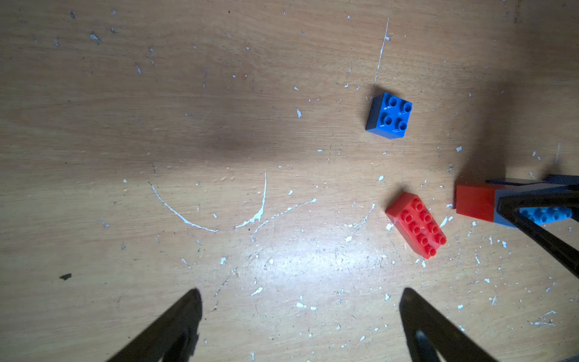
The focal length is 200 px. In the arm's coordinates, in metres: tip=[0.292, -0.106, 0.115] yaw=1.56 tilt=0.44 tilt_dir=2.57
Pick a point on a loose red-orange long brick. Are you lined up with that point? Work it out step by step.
Loose red-orange long brick: pixel (416, 224)
Spot straight below the gripper: (266, 224)
Offset right in the image ≈ 0.154 m
Offset up in the image ≈ -0.004 m
Image right, in the arm's axes = (cos(yaw), sin(yaw)) = (cos(1.56), sin(1.56)) = (0.011, 1.000)
Image up, in the arm's axes = (-sin(yaw), cos(yaw)) = (-1.000, 0.011)
Move = offset right × image right + offset up × image up = 0.154 × (0.011, 1.000) + (-0.004) × (-1.000, 0.011) = (0.006, 0.154) m
Goal = tip + move = (0.292, -0.106) + (0.006, 0.154) = (0.298, 0.048) m
Length of the move = √(0.006² + 0.154²) = 0.154 m
Lined up (within 0.02 m)? 0.154 ≥ 0.02, so no
